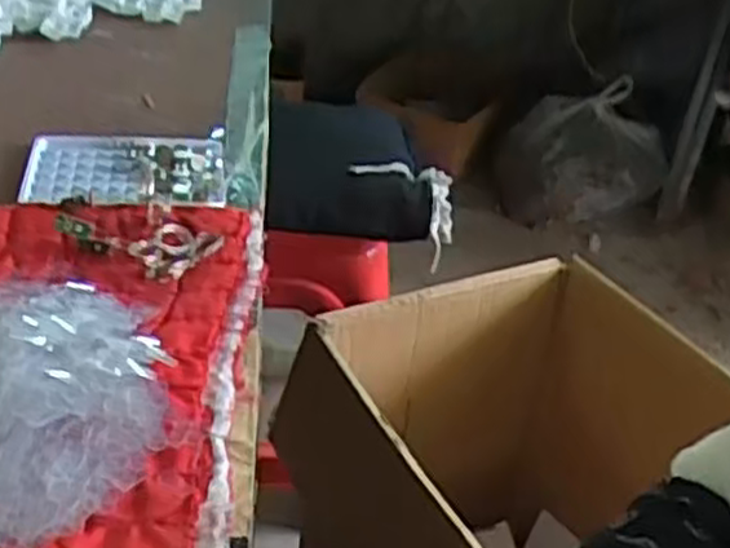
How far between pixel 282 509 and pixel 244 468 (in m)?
0.908

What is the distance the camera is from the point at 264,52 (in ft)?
2.756

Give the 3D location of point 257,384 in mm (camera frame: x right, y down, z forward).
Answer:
(-56, 57, 485)

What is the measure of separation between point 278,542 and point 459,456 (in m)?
0.327

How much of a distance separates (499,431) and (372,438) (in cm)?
35.4

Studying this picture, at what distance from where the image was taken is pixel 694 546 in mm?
315

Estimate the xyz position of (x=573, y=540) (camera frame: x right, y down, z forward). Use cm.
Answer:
(25.6, 32.9, 117.0)

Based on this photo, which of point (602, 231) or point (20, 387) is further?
point (602, 231)

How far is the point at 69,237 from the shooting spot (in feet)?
1.788

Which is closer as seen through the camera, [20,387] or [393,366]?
[20,387]

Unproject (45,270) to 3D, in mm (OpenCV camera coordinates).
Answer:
(-181, -2, 526)

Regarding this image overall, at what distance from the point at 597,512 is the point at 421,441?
267mm

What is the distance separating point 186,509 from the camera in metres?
0.400

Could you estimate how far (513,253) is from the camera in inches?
82.01

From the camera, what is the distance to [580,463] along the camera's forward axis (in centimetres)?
113.5

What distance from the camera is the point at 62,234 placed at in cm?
54.6

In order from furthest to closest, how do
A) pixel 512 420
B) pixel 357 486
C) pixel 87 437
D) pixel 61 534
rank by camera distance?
pixel 512 420 > pixel 357 486 > pixel 87 437 > pixel 61 534

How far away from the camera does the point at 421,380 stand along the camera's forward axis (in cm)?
100.3

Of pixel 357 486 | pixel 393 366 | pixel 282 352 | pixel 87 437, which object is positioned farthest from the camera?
pixel 282 352

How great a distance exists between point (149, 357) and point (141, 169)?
20.5 cm

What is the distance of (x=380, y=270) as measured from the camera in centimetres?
117.1

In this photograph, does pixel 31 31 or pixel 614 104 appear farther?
pixel 614 104

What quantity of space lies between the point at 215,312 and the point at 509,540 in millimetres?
765
